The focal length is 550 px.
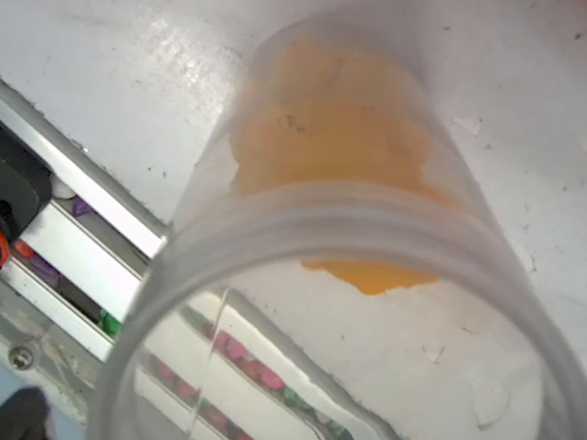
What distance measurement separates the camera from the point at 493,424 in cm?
23.4

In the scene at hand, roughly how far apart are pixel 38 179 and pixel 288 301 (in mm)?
98

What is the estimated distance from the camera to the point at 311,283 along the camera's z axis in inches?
8.30

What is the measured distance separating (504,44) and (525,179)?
4.4 centimetres

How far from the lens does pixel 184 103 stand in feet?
0.597

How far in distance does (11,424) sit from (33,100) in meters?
0.123

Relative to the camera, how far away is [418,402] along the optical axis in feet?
0.757

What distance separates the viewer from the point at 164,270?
7.1 cm

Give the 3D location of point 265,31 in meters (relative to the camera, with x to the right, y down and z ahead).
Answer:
(-0.009, -0.057, 0.169)

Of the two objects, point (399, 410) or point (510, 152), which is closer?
point (510, 152)

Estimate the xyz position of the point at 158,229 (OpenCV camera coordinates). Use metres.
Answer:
(-0.050, 0.002, 0.208)

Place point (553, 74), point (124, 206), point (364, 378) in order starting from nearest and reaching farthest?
point (553, 74) < point (124, 206) < point (364, 378)

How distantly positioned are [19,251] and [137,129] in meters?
0.073

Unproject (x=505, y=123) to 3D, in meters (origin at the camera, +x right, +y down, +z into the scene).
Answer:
(0.069, -0.030, 0.177)

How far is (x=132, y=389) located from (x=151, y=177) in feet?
0.422

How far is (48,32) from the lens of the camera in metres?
0.174

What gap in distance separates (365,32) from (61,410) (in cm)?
18.9

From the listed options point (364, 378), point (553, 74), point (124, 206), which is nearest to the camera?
point (553, 74)

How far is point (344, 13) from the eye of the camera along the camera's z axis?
0.541 feet

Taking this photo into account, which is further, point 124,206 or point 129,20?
point 124,206

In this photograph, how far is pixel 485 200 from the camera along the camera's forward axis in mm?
188

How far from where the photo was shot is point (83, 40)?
0.573 ft
